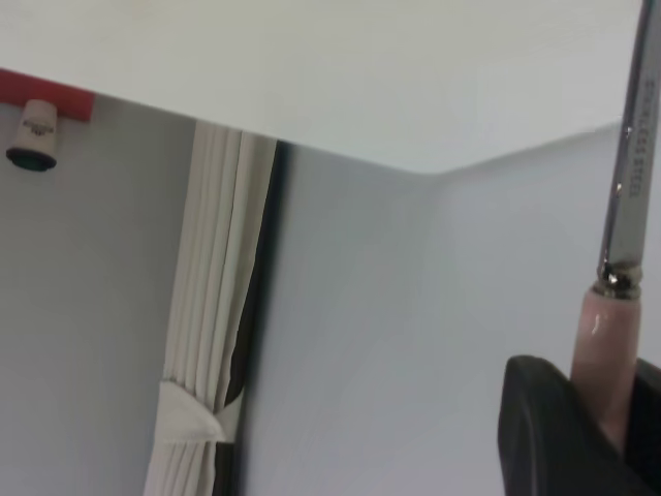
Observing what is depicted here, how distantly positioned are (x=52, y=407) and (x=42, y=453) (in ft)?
0.291

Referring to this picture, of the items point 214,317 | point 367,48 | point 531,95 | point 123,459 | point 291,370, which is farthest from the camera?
point 123,459

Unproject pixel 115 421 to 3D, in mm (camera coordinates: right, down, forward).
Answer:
(-441, 329, 1268)

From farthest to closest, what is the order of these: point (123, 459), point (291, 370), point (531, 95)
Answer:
point (123, 459) → point (291, 370) → point (531, 95)

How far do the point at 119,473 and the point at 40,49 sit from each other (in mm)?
1063

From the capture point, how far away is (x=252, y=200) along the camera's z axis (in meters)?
1.115

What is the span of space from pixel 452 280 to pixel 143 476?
3.217 feet

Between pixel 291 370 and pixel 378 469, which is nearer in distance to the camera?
pixel 378 469

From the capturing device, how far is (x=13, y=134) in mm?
1127

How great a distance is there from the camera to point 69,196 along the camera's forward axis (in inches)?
46.47

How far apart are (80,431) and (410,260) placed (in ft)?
2.895

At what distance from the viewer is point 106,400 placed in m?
1.256

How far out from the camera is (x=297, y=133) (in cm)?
53.1

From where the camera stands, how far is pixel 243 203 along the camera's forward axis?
110.1cm

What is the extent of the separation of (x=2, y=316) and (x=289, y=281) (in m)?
0.547

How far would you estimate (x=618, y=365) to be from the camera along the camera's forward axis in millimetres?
105

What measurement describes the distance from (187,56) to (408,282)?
34.3 cm

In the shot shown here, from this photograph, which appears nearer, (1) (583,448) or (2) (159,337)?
(1) (583,448)

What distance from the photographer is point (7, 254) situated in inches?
45.22

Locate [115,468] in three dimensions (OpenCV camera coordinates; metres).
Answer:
(-0.445, 0.428, 1.280)

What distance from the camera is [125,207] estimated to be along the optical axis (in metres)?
1.226

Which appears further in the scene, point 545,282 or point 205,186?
point 205,186

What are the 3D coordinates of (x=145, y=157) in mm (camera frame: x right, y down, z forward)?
(-372, -190, 1231)
